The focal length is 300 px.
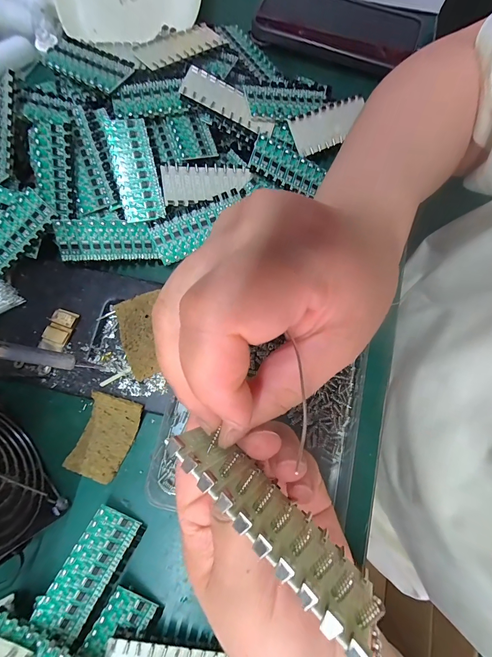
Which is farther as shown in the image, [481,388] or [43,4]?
[43,4]

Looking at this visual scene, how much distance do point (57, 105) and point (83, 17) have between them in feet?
0.416

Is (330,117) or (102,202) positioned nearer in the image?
(102,202)

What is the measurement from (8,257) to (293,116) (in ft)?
0.847

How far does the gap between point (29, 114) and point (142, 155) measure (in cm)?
9.1

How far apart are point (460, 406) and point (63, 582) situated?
0.919 feet

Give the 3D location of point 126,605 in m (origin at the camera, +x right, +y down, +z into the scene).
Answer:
(-0.080, 0.183, 0.199)

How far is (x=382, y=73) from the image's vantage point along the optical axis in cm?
28.8

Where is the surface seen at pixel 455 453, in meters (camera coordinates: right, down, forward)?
(0.130, 0.078, 0.187)

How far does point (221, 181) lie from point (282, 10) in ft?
0.789

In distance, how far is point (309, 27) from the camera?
338mm

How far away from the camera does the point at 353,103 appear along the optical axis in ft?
0.891

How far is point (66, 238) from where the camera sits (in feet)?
0.764

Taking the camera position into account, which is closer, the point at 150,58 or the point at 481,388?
the point at 481,388

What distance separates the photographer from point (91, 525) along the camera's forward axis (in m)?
0.206

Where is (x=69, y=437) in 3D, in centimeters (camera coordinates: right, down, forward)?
(-13.8, 8.4, 23.5)

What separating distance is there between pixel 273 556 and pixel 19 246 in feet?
0.876

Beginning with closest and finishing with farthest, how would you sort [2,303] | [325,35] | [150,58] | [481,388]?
[481,388]
[2,303]
[150,58]
[325,35]

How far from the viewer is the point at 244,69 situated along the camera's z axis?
286 millimetres

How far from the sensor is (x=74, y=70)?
0.242 m

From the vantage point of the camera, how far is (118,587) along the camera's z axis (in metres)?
0.201

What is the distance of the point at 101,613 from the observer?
0.195m

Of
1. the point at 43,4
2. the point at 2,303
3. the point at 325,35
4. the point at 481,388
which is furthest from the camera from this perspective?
the point at 325,35
